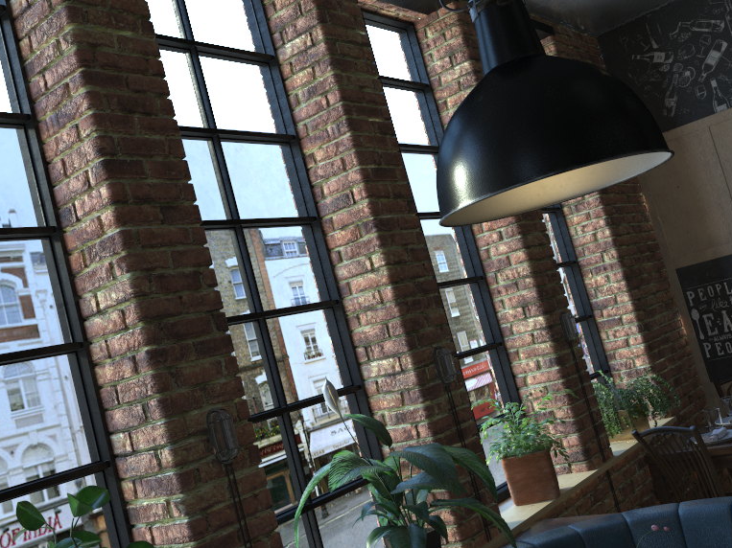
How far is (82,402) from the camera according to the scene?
2.31 meters

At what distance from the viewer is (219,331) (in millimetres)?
2403

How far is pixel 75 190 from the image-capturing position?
230 cm

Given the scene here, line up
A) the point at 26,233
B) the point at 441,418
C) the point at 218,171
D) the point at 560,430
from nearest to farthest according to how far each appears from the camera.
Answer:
the point at 26,233 < the point at 218,171 < the point at 441,418 < the point at 560,430

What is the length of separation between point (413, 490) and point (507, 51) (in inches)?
61.4

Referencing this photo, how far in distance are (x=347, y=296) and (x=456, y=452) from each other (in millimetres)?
738

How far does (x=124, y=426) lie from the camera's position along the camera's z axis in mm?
2257

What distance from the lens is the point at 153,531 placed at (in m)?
2.22

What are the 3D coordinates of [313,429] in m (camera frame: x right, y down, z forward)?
(-0.19, 0.56, 3.05)

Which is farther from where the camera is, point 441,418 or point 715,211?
point 715,211

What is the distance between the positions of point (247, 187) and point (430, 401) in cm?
105

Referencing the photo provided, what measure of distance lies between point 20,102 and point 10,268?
1.71 feet

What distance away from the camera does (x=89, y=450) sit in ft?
7.49

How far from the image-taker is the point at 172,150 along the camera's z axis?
2444mm

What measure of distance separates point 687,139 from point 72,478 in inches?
186

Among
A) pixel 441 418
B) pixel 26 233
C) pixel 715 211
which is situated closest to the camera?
pixel 26 233

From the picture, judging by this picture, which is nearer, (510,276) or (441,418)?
(441,418)

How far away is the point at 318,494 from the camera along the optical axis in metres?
2.98

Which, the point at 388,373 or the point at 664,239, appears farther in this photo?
the point at 664,239

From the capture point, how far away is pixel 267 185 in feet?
10.5

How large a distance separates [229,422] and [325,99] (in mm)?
1512

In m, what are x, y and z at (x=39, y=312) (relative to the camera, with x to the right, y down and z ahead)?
(-0.90, 0.11, 2.27)

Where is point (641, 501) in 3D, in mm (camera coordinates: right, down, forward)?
(1405, 1169, 4486)
